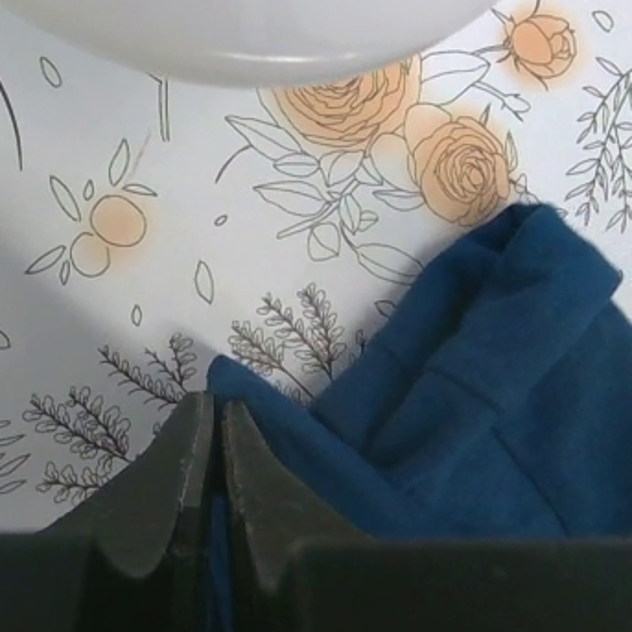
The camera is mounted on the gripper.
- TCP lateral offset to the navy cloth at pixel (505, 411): right: 7.3 cm
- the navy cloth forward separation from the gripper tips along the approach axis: 1.8 cm
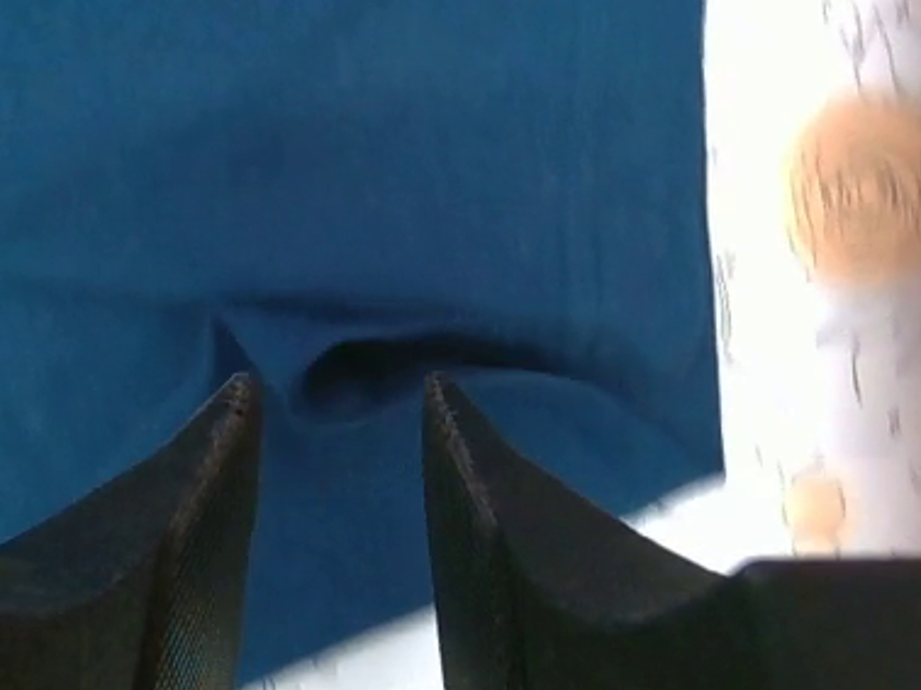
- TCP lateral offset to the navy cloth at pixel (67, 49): left: 5.4 cm
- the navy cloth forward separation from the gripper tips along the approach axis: 7.3 cm
